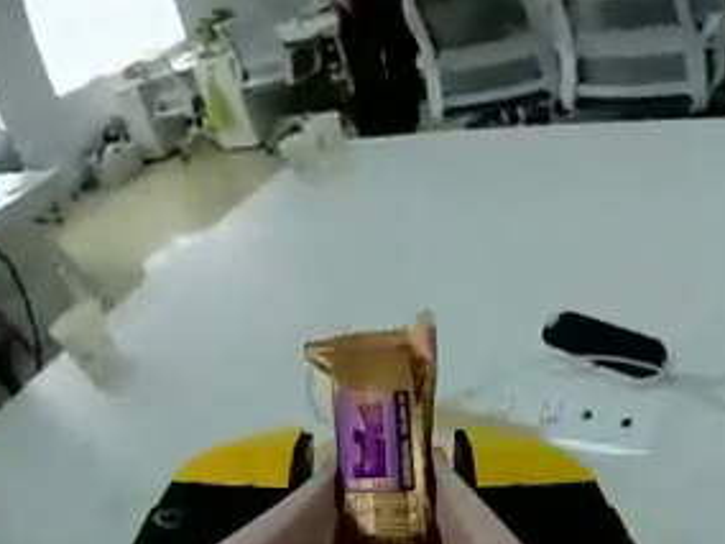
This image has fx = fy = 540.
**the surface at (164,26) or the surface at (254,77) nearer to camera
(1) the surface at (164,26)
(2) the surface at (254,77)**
2

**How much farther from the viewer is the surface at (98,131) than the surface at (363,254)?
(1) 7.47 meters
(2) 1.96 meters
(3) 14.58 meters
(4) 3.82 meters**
4

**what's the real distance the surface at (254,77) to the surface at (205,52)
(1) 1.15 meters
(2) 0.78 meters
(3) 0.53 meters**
3

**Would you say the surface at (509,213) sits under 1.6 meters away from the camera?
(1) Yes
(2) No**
1

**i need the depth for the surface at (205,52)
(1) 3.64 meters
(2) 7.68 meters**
1

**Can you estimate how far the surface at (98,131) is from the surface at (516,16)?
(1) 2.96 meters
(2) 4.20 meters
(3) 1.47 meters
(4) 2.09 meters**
2

